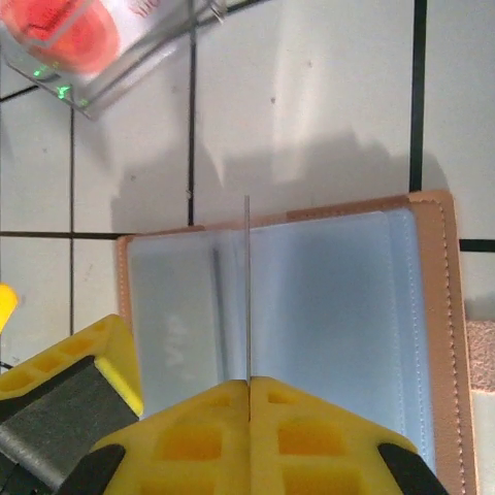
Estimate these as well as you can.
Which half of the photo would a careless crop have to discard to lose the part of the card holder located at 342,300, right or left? Right.
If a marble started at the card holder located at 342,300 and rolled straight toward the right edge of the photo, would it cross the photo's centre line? No.
